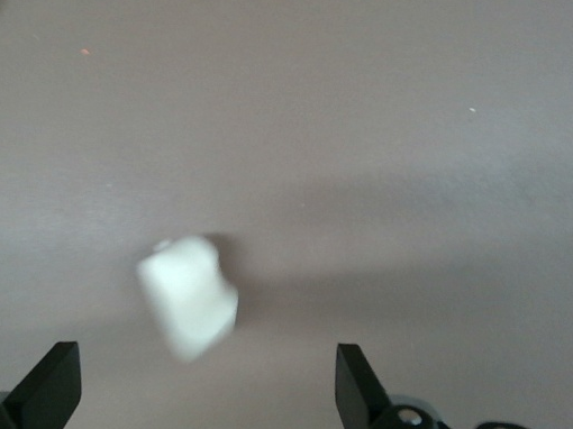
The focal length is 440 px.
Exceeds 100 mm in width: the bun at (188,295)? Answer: No.
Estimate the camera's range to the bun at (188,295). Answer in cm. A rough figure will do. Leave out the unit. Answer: 31
